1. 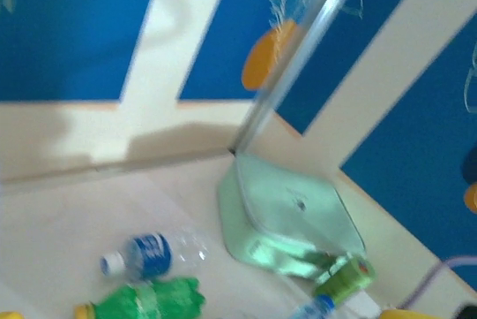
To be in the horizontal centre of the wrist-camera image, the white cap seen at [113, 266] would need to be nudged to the right.
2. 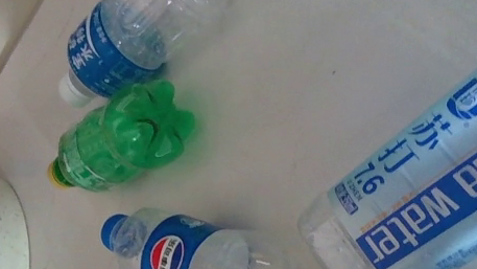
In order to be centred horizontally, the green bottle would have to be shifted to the right.
